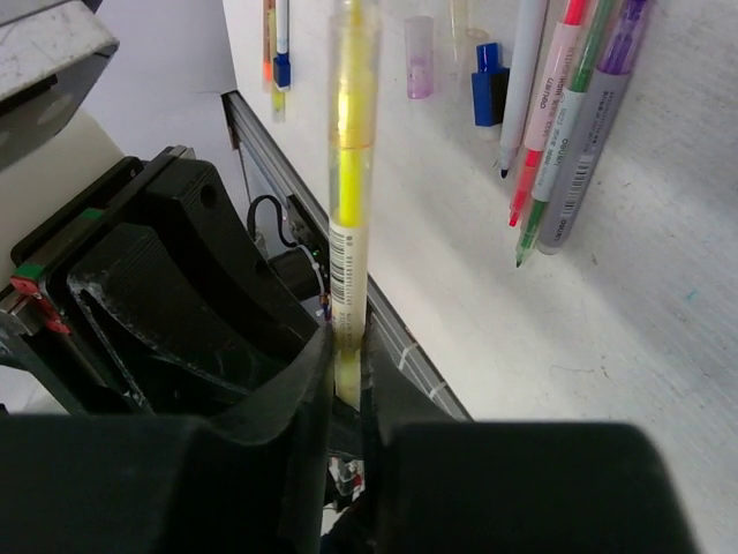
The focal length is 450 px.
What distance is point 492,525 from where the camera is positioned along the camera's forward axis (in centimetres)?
2.9

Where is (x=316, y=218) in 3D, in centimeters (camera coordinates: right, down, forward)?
(-6.2, -7.6, 52.8)

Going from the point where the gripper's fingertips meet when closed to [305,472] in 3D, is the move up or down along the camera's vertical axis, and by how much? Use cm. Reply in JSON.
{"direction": "down", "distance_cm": 1.9}

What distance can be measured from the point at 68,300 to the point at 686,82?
18.6cm

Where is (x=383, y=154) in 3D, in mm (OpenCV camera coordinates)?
(10, -93, 323)

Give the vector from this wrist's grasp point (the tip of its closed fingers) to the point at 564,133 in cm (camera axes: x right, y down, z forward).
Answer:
(8.1, -7.4, 2.3)

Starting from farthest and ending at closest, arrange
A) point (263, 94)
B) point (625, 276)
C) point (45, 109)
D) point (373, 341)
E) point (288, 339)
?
point (263, 94), point (625, 276), point (288, 339), point (373, 341), point (45, 109)

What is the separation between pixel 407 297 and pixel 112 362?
274mm

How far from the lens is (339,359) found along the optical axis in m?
0.143

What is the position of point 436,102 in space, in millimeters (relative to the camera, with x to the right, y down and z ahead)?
(37, -100, 247)

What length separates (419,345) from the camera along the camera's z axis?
403 millimetres

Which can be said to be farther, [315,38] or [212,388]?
[315,38]

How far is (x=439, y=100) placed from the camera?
24.4 cm

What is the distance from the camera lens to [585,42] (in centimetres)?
15.3

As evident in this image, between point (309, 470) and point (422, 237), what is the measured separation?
24.3 cm

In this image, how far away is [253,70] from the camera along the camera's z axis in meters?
0.518

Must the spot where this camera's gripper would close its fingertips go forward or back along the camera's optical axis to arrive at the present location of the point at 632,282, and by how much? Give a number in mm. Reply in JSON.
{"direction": "forward", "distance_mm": 31}

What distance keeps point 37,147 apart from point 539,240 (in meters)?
0.193

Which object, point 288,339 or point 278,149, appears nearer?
point 288,339

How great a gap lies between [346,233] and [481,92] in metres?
0.125

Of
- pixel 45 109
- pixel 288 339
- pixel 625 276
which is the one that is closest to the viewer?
pixel 45 109

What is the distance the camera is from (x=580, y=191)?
17.9 cm

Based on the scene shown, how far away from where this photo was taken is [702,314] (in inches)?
6.28

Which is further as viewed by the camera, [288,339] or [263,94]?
[263,94]

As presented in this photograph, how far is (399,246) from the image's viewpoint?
0.357 m

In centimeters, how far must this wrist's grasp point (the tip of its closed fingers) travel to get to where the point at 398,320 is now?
27.4

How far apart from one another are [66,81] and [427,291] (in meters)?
0.279
